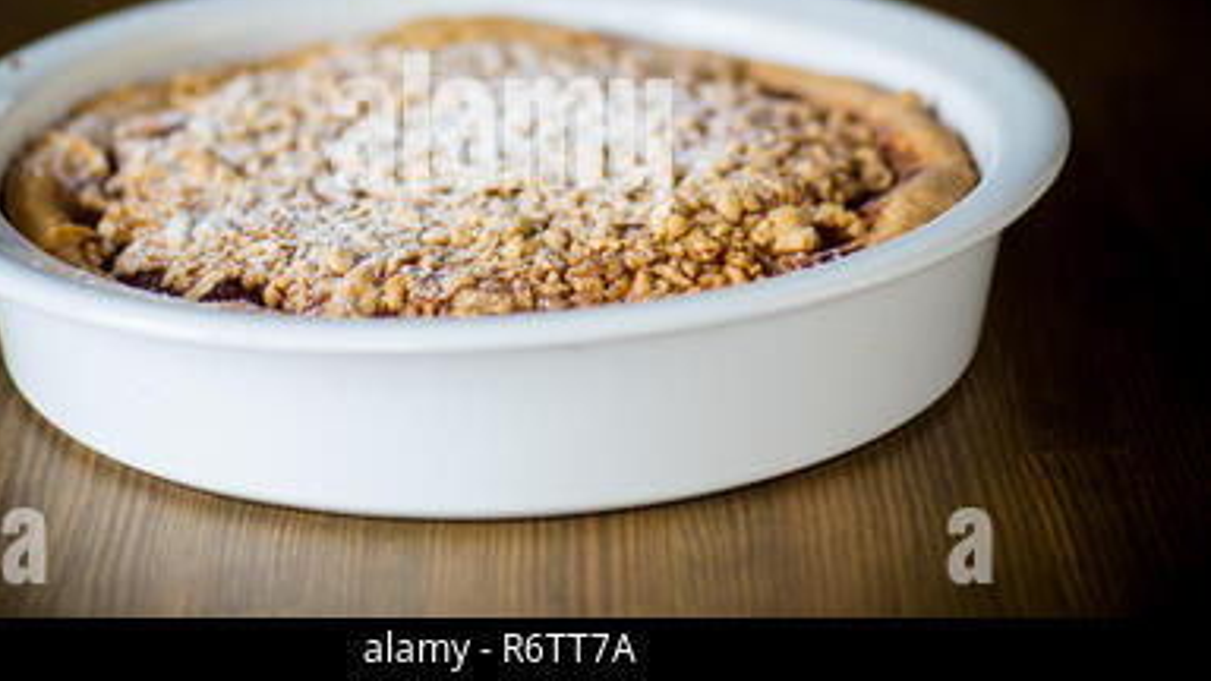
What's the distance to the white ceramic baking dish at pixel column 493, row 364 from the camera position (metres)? Looks like 0.590 m.
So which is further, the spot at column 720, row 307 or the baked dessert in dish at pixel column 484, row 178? It's the baked dessert in dish at pixel column 484, row 178.
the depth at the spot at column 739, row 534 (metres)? That's 0.609 m.
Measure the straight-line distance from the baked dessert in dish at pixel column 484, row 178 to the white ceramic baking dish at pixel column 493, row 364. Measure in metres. Straight line: 0.099 m.
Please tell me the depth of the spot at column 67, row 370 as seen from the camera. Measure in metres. The camera is 0.634 m from the spot at column 67, row 370.
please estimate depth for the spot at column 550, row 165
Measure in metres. Depth: 0.684 m.
